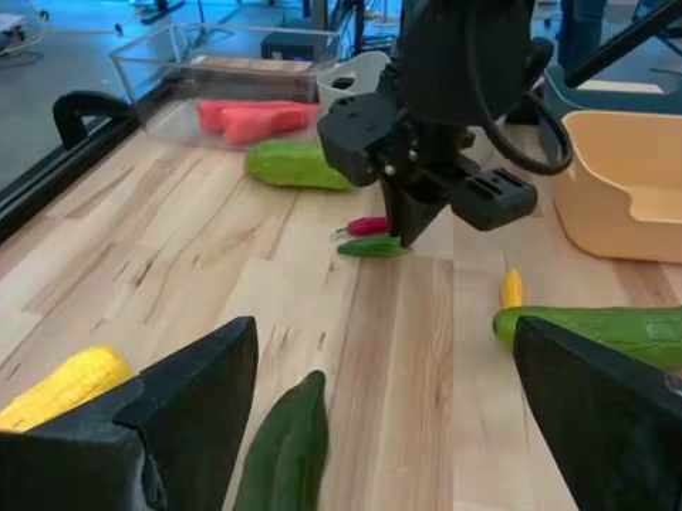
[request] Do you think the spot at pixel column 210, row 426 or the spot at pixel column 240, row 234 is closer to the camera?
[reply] The spot at pixel column 210, row 426.
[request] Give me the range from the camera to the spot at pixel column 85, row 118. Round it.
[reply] About 0.59 m.
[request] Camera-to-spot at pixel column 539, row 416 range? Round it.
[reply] About 0.10 m.
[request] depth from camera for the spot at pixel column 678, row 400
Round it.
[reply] About 0.06 m.
